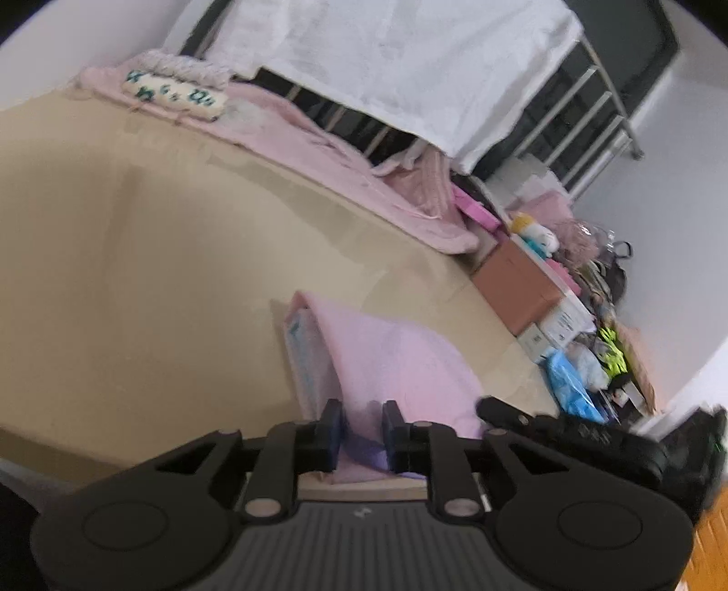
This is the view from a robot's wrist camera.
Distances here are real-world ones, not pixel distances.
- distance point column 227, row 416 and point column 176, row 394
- 2.6 centimeters
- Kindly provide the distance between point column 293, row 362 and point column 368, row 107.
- 69.2 centimeters
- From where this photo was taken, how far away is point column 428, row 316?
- 39.0 centimeters
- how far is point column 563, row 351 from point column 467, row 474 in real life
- 61.3 centimeters
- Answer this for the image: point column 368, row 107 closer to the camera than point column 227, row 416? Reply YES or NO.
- NO
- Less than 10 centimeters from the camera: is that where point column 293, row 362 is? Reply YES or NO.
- NO
